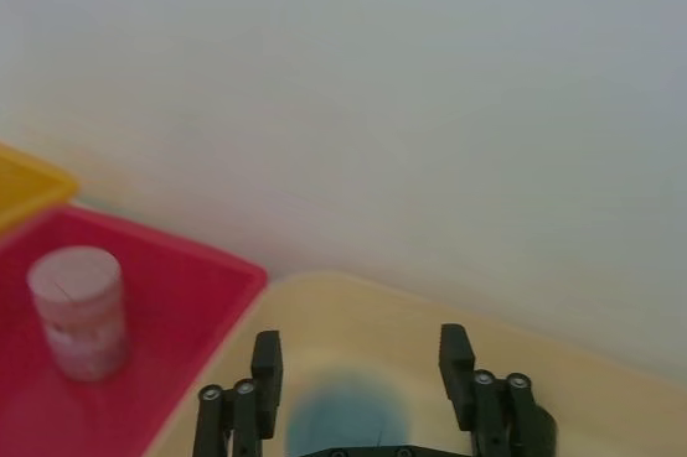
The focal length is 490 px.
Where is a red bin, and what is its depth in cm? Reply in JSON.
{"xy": [21, 440], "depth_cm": 28.6}
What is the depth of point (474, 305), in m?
0.387
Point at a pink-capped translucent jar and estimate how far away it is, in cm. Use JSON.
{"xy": [79, 312], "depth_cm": 28.1}
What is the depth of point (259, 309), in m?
0.309
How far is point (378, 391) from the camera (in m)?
0.356
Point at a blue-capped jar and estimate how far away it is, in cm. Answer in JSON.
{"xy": [342, 414], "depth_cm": 33.8}
